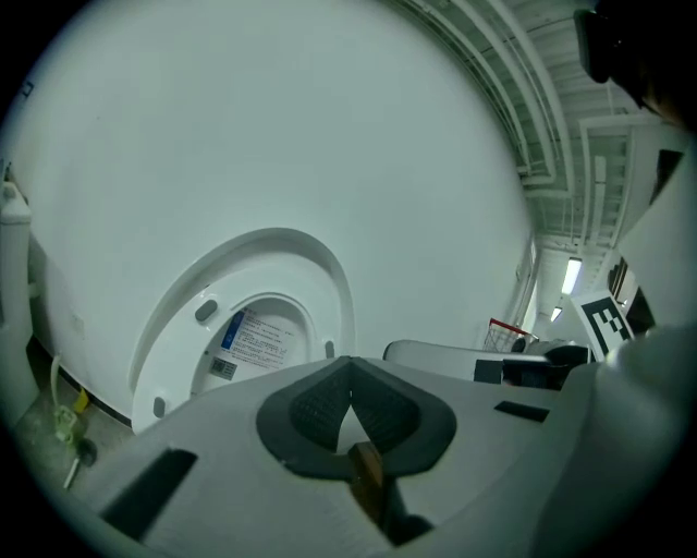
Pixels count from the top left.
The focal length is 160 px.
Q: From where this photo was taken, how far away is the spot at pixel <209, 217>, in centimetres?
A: The camera is 25.8 centimetres from the spot at pixel <209, 217>.
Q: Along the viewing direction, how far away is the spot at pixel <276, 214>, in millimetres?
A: It's 315 millimetres away.
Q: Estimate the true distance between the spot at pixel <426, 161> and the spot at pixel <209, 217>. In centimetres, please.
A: Close to 66.9 centimetres.
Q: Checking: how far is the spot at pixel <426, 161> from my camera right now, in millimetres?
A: Estimated at 488 millimetres.
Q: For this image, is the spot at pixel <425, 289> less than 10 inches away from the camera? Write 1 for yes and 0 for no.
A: 0
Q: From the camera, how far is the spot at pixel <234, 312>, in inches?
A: About 11.1 inches from the camera.
